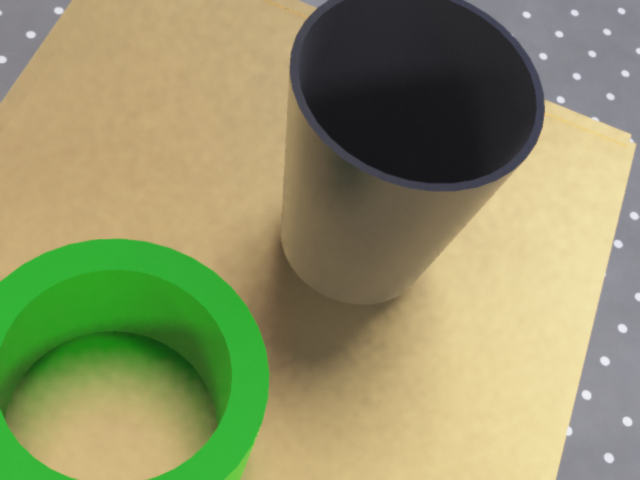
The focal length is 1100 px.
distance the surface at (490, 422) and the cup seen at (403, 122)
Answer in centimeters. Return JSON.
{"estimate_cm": 12.4}
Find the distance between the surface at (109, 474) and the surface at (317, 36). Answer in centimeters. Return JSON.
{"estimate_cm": 17.2}
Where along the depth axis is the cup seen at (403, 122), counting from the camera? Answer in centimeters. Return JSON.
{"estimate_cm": 44.2}
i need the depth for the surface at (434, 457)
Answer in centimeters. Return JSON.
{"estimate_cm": 41.5}
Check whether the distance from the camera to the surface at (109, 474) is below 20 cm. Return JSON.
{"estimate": false}
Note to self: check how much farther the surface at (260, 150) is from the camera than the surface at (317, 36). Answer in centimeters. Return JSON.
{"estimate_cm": 8.8}
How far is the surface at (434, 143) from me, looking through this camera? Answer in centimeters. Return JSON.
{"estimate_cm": 44.0}
